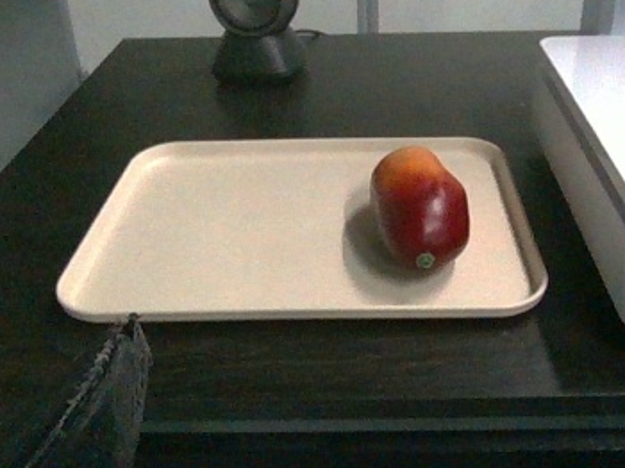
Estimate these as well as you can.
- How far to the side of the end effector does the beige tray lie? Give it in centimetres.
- That's 10.5 centimetres to the left.
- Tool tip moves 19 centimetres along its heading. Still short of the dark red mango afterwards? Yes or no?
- Yes
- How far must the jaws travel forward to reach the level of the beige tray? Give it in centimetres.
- Around 34.0 centimetres forward.
